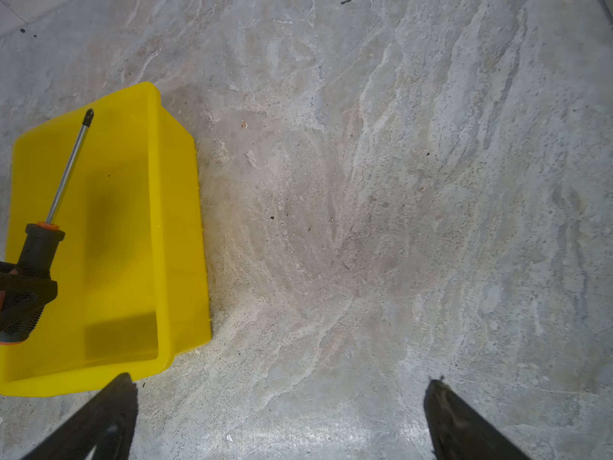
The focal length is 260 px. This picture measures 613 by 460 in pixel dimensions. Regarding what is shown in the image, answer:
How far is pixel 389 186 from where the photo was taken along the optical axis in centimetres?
24.6

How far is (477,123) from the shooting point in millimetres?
242

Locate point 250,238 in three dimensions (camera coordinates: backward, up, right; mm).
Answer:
(-264, -9, -59)

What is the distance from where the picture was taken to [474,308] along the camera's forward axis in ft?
0.693

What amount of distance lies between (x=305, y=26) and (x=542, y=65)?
23.3 cm

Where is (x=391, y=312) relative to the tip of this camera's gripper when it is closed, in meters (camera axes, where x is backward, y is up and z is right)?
(-0.131, -0.013, 0.078)

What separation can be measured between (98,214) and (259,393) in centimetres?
28.1

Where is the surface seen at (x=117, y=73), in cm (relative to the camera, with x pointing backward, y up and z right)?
(-36.3, 20.8, -26.9)

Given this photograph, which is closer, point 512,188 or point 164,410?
point 512,188

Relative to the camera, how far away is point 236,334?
24.6cm

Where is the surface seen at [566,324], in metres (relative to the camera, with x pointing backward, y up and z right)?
(-0.197, -0.066, 0.192)

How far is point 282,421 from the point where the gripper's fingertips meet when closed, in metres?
0.167

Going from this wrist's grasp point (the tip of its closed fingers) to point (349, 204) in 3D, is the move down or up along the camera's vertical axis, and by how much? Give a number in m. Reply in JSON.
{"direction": "up", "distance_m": 0.077}

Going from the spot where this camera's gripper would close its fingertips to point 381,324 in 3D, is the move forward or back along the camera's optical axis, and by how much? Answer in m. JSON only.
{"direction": "forward", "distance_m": 0.131}

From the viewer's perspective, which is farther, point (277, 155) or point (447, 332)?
point (277, 155)

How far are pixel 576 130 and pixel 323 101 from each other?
0.215 m

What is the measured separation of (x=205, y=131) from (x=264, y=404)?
282mm

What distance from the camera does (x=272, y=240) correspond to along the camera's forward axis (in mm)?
259

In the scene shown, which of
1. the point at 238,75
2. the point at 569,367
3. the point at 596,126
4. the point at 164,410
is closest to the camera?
the point at 569,367

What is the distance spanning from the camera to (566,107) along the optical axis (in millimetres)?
229

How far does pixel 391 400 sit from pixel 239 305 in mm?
155

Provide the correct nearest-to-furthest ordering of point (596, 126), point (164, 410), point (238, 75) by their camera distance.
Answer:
point (596, 126), point (164, 410), point (238, 75)

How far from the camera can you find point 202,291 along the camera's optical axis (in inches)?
9.89

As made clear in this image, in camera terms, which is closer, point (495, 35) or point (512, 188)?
point (512, 188)

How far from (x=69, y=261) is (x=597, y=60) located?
547 mm

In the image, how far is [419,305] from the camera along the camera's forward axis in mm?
220

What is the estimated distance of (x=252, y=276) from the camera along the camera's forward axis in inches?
10.04
